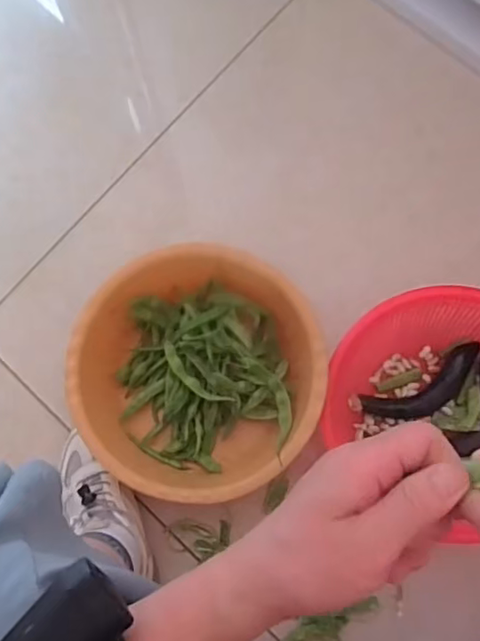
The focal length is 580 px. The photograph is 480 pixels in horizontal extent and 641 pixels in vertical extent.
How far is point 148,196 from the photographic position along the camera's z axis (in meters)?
0.874

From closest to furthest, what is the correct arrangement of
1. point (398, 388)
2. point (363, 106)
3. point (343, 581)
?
1. point (343, 581)
2. point (398, 388)
3. point (363, 106)

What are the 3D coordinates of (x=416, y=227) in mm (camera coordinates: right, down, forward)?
(241, -123, 840)

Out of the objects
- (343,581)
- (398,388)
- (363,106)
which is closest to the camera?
(343,581)

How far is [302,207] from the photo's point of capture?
858mm

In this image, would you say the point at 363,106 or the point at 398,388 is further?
the point at 363,106

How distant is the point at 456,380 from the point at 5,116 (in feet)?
2.446

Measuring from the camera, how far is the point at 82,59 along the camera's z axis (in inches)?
36.13

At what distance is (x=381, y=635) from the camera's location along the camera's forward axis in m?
0.694

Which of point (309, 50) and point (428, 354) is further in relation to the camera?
point (309, 50)

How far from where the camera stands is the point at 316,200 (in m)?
0.858

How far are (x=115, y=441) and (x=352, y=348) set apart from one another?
309 mm

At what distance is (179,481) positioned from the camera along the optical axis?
718mm

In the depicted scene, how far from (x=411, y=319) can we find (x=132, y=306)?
0.349 meters

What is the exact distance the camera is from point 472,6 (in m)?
0.812

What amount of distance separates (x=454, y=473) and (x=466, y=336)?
523 millimetres

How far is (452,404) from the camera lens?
75.1 centimetres

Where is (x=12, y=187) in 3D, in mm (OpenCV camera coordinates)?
(-340, -194, 864)

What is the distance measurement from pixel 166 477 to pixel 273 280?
0.278m

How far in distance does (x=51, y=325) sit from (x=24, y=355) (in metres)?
0.057

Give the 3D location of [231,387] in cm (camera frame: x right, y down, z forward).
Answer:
(-1.2, 8.7, 72.9)

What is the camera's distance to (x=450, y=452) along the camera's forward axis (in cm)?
28.8
